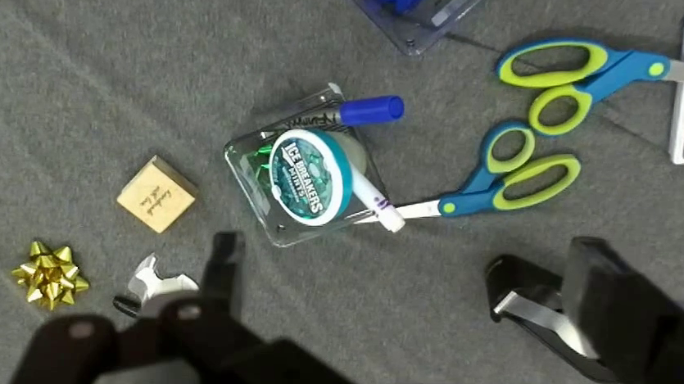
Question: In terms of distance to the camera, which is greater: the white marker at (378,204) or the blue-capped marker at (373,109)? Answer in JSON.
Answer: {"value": "white marker"}

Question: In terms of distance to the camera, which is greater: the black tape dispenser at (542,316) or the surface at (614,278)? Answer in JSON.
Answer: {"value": "black tape dispenser at (542,316)"}

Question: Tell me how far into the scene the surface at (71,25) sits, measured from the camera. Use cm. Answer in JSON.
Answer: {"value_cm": 47.8}

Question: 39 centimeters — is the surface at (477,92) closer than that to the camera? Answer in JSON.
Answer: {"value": false}

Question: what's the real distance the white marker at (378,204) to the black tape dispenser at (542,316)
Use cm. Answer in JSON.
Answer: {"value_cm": 17.9}

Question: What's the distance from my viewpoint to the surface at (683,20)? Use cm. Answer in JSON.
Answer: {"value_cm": 48.5}

